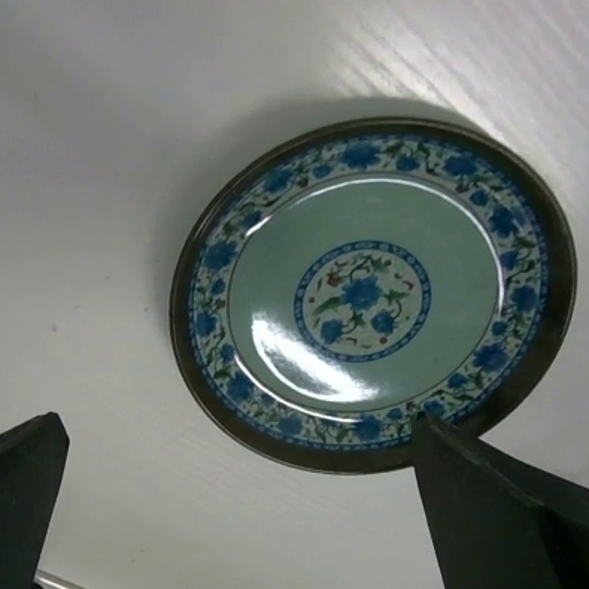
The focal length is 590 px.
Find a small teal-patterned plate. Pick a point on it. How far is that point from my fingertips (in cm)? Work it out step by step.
Where the fingertips would meet: pixel (235, 427), depth ≈ 14.9 cm
Small teal-patterned plate: pixel (378, 278), depth ≈ 22.3 cm
Forward = object depth − fingertip depth = 22.3 − 14.9 = 7.4 cm
Right of the fingertips ≈ 5.1 cm
Down from the fingertips ≈ -4.8 cm
Distance = √(forward² + right² + down²) = √(7.4² + 5.1² + (-4.8)²) = 10.2 cm
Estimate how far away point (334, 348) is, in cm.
24.0
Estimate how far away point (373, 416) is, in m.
0.258
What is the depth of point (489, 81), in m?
0.187
